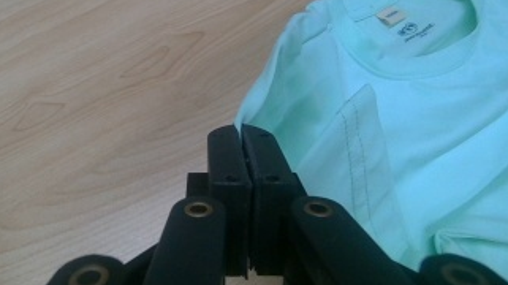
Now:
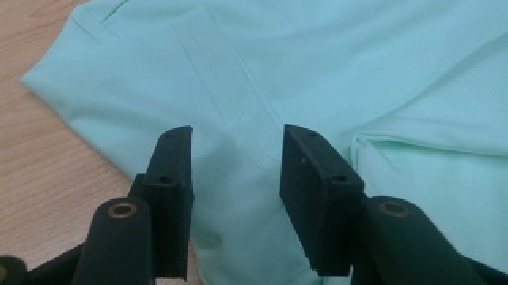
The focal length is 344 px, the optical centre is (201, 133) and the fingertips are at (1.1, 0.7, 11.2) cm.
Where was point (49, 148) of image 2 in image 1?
[154, 186]
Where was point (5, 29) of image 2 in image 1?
[101, 88]
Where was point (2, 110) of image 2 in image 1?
[111, 156]
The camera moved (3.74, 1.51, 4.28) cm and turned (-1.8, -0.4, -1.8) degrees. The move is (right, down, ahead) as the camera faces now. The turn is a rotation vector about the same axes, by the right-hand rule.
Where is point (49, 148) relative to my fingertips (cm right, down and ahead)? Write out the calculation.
In image 1: (154, 186)
Lens distortion: small
Corrected for the turn = (154, 186) rotated by (1.8, 0.4, 1.8) degrees = (155, 173)
Shift in x = 155 - 49 = 106 px
Pixels from centre = 155 - 201 = -46 px
Depth = (focal length × move right - pixels from centre × move ahead) / shift = (344 × 3.74 - (-46) × 4.28) / 106 = (1286.56 - (-196.88)) / 106 = 1483.44 / 106 = 14.0 cm
Right of the camera = (x - centre x) × depth / focal length = (49 - 201) × 14.0 / 344 = -6.2 cm
Down from the camera = (y - centre y) × depth / focal length = (148 - 133) × 14.0 / 344 = 0.6 cm
Offset = (right, down, depth) - fingertips = (-6.2, 0.6, 14.0) - (1.1, 0.7, 11.2) = (-7.3, -0.1, 2.8) cm
Would closing now pinch that exact spot? no
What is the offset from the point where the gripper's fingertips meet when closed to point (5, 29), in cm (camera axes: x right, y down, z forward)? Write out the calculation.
In image 1: (101, 88)
Lens distortion: small
Corrected for the turn = (101, 88) rotated by (1.8, 0.4, 1.8) degrees = (105, 74)
Shift in x = 105 - 5 = 100 px
Pixels from centre = 105 - 201 = -96 px
Depth = (focal length × move right - pixels from centre × move ahead) / shift = (344 × 3.74 - (-96) × 4.28) / 100 = (1286.56 - (-410.88)) / 100 = 1697.44 / 100 = 17.0 cm
Right of the camera = (x - centre x) × depth / focal length = (5 - 201) × 17.0 / 344 = -9.7 cm
Down from the camera = (y - centre y) × depth / focal length = (29 - 133) × 17.0 / 344 = -5.1 cm
Offset = (right, down, depth) - fingertips = (-9.7, -5.1, 17.0) - (1.1, 0.7, 11.2) = (-10.8, -5.8, 5.8) cm
Would closing now pinch that exact spot? no
